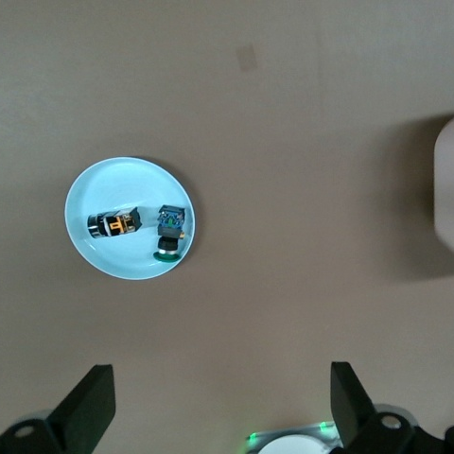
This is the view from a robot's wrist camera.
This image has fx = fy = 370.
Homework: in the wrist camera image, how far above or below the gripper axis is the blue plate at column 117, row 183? 0.098 m up.
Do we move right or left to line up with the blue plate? Left.
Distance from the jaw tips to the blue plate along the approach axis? Roughly 0.372 m.
